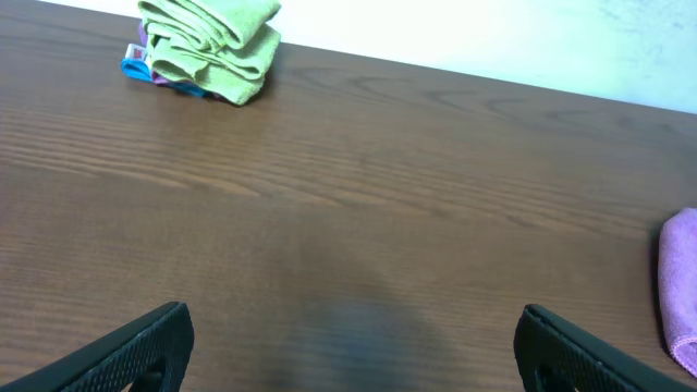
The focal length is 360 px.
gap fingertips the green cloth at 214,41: 14.1 in
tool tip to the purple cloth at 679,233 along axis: 9.1 in
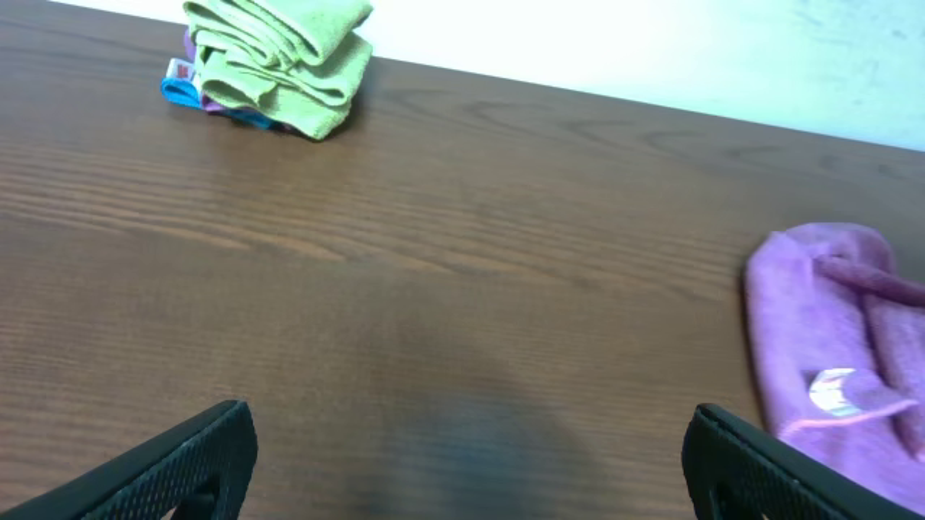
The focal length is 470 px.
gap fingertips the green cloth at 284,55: 14.1 in
